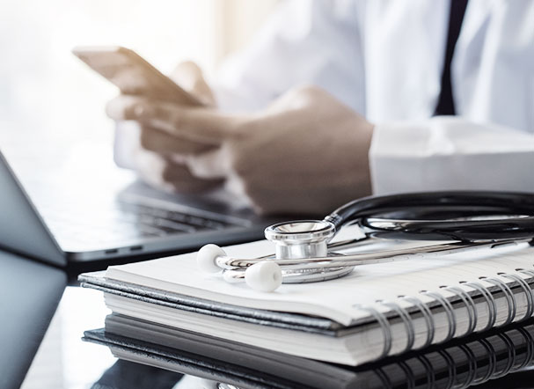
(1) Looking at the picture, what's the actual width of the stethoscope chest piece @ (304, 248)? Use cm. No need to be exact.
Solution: 4
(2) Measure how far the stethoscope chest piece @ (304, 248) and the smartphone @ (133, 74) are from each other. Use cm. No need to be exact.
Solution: 31
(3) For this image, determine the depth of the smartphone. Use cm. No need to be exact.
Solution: 85
